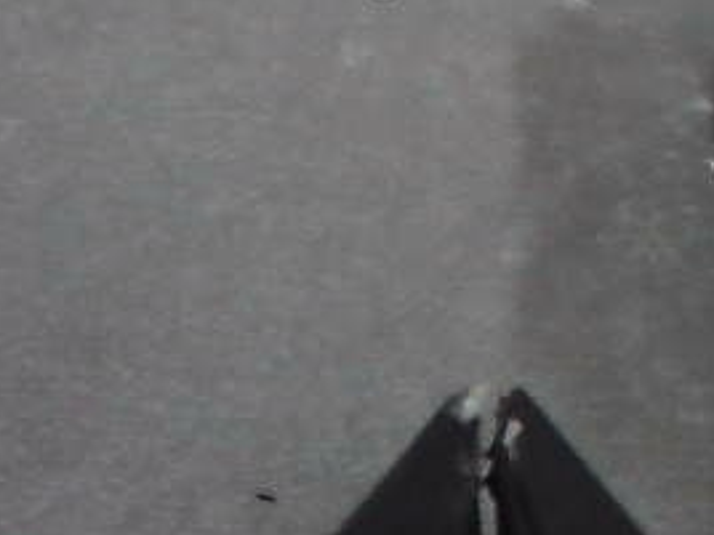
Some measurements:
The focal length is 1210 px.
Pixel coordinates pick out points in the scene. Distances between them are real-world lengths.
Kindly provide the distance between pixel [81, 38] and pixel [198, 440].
175 mm
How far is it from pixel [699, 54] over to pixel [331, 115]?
150 mm
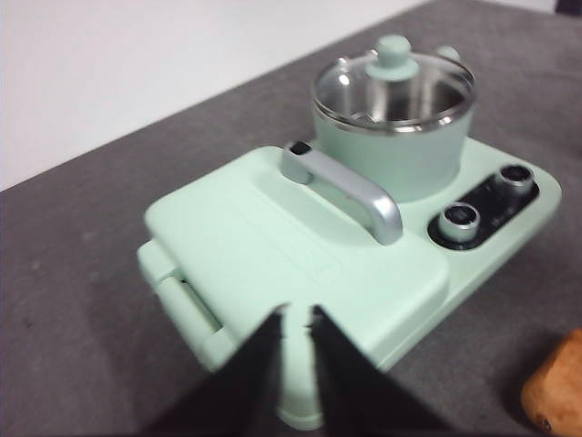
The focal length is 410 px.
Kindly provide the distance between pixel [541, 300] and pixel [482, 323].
62 mm
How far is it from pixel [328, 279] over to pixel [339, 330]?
217 mm
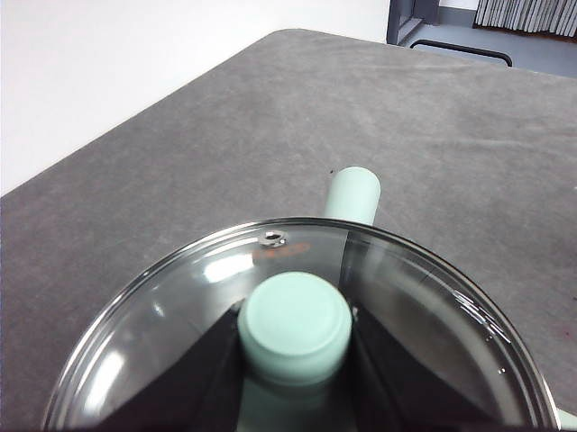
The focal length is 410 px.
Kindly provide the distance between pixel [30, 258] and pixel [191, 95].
321 mm
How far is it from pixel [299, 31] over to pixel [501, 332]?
738 mm
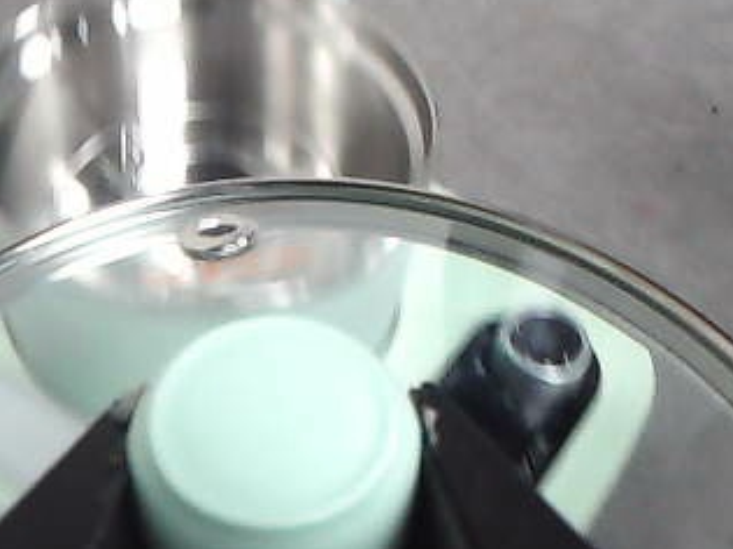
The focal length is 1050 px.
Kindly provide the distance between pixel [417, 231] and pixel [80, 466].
100 mm
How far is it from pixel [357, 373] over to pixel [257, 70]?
304 mm
